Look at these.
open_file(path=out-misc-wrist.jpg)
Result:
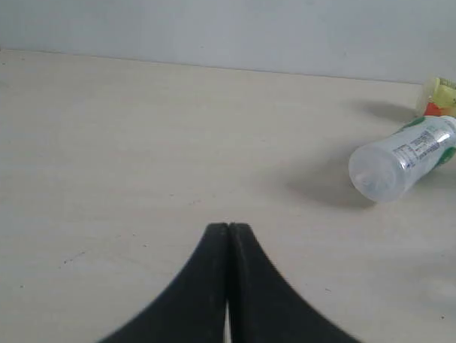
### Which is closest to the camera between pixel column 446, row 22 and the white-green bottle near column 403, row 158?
Closer: the white-green bottle near column 403, row 158

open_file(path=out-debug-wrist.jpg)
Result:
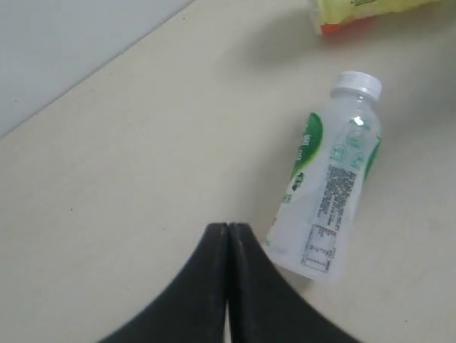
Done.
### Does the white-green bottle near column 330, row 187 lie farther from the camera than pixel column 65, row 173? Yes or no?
no

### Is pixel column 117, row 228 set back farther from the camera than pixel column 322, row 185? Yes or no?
yes

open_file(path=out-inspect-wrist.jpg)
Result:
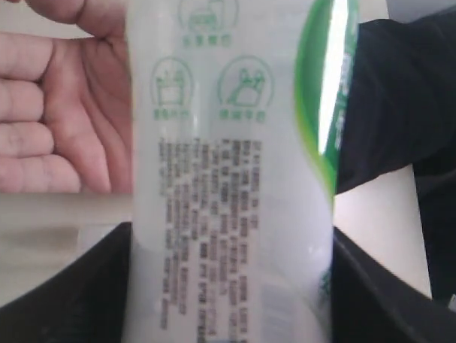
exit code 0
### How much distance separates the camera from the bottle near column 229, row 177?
About 8.0 centimetres.

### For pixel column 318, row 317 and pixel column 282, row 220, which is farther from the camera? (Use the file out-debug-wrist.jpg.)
Pixel column 282, row 220 lies farther out.

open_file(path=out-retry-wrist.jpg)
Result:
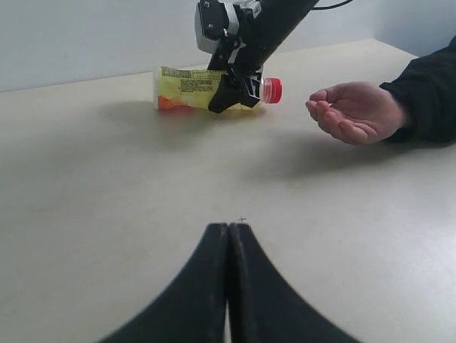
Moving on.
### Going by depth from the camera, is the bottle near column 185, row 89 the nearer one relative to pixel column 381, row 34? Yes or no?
yes

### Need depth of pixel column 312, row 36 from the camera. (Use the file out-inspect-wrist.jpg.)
Pixel column 312, row 36 sits about 7.7 centimetres away.

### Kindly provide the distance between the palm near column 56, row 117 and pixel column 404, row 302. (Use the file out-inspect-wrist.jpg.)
Close to 16.1 centimetres.

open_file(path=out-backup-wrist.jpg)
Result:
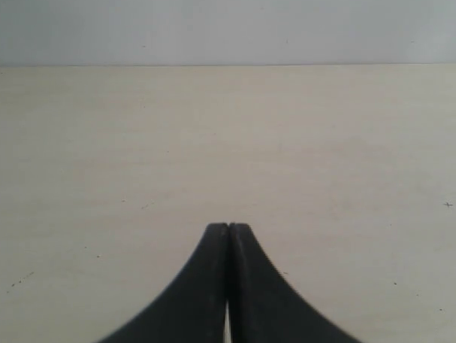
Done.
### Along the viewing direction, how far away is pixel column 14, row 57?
The depth is 61.4 centimetres.

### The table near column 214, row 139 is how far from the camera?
47.7 centimetres, roughly.

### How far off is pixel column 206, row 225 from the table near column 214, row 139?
Roughly 15.0 centimetres in a straight line.

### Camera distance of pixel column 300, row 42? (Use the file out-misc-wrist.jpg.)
Around 64.0 centimetres.

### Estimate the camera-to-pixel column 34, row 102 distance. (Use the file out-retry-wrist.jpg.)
Depth: 54.8 centimetres.

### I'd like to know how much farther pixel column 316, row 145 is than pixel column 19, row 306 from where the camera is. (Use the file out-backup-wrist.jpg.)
Pixel column 316, row 145 is farther by 18.9 centimetres.

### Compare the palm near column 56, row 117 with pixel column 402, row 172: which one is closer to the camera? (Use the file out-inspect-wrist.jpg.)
Should be the palm near column 56, row 117.

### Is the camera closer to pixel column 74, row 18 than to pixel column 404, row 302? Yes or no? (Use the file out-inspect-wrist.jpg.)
no

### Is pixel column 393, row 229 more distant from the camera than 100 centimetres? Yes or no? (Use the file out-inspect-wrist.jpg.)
no

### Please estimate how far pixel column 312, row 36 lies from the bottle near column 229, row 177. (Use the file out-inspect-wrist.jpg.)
Approximately 3.5 centimetres.

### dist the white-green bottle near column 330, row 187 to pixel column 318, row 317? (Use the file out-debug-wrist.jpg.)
My estimate is 22.7 centimetres.

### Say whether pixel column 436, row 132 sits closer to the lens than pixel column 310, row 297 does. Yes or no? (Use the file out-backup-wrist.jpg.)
no

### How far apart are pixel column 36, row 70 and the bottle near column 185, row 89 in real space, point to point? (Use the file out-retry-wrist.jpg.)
That's roughly 24.1 centimetres.

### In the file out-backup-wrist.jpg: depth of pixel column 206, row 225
I'd say 36.0 centimetres.

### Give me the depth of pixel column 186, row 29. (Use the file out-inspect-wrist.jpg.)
Its depth is about 8.0 centimetres.

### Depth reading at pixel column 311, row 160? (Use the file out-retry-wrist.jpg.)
I'd estimate 50.2 centimetres.

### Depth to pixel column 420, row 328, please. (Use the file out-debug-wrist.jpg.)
It's about 30.3 centimetres away.

